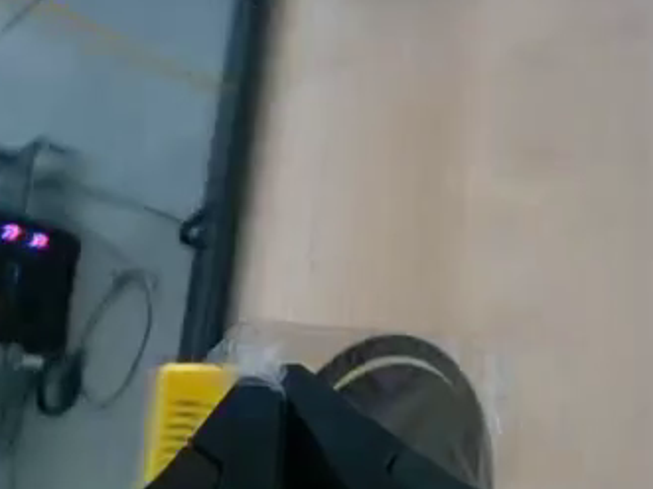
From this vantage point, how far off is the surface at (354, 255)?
Looks like 38 centimetres.
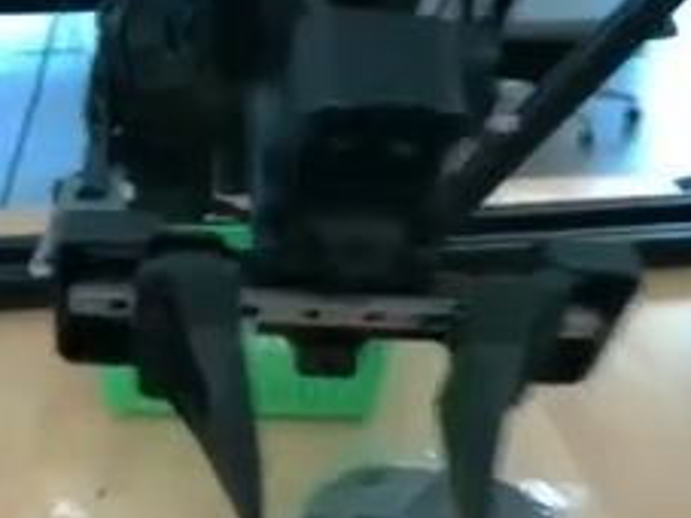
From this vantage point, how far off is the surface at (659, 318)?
Looks like 55 centimetres.
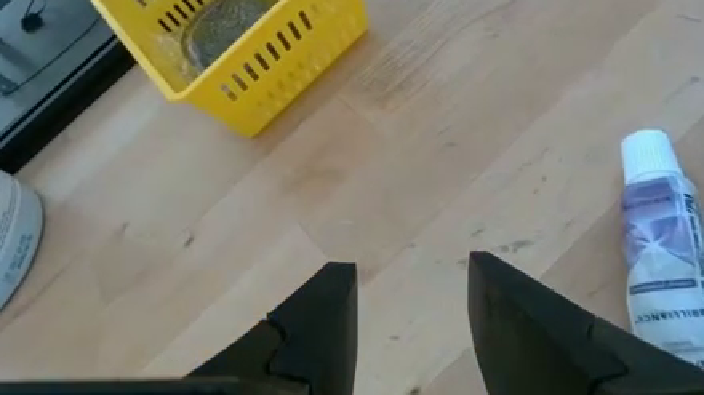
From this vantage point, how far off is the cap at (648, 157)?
Looks like 17 centimetres.
